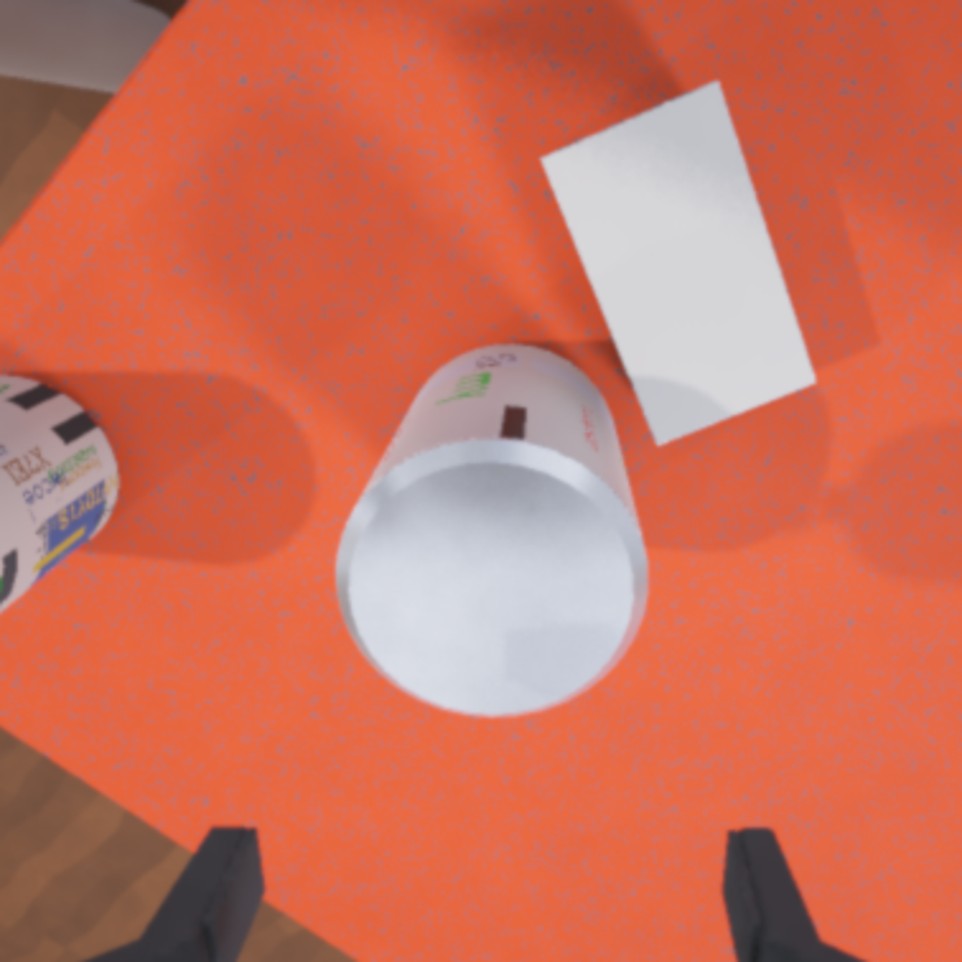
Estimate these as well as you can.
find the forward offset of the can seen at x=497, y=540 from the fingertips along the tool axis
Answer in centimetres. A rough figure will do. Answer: Around 6 centimetres
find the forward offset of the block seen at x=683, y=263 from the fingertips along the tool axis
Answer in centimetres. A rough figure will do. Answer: Around 12 centimetres
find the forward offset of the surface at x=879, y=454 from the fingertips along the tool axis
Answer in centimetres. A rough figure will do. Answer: Around 18 centimetres
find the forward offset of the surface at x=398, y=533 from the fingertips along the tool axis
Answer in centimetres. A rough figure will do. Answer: Around 6 centimetres
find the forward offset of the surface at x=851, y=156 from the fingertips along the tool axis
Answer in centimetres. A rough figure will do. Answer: Around 18 centimetres
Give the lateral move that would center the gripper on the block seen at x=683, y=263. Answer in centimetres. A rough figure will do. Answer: 4 centimetres to the right
